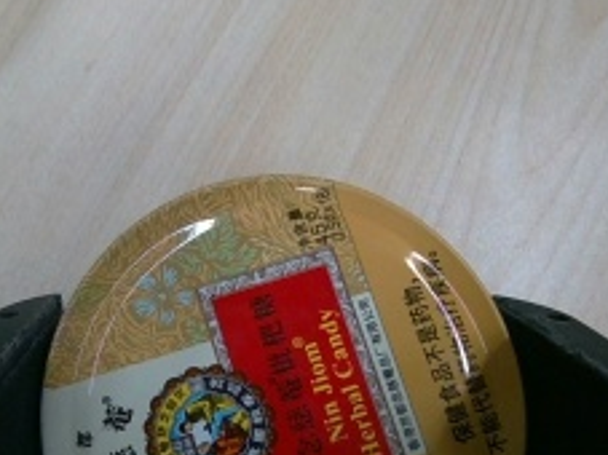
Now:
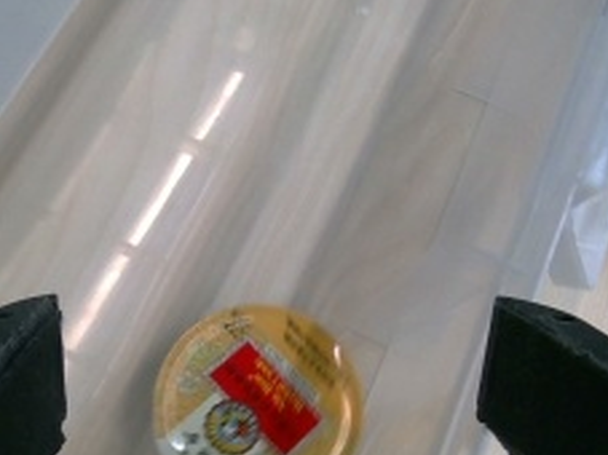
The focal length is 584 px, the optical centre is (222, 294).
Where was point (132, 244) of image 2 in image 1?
out of view
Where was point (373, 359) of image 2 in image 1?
out of view
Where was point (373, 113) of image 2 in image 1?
out of view
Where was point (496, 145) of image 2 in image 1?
out of view
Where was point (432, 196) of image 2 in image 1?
out of view
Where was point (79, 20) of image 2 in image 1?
out of view
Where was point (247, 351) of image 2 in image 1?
moved
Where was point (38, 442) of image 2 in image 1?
on the gripper
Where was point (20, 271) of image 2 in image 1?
out of view
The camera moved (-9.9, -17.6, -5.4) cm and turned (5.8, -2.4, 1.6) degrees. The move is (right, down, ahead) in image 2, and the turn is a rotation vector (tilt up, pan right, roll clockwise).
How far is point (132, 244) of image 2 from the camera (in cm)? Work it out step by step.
Match in image 1: out of view, so can't triangulate
Depth by eye ≈ 23.9 cm
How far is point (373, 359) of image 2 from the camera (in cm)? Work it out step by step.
Match in image 1: out of view, so can't triangulate
Depth by eye ≈ 22.7 cm
